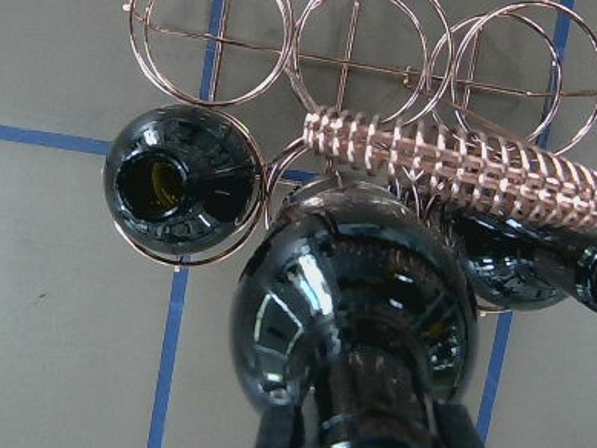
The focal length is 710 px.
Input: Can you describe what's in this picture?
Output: Seen from above, dark glossy bottles and a copper-coloured wire rack with round rings and a coil-wrapped bar are on a grey surface marked with blue lines, with one bottle close to the camera.
Input: How far is the held bottle at (352, 309) located from the coil handle at (474, 163)? Round it.
Output: 5 centimetres.
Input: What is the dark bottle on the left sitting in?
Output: A copper-coloured wire ring
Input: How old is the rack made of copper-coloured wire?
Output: I can't tell its age from a photo.
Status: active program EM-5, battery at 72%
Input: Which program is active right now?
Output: The active program is EM-5.
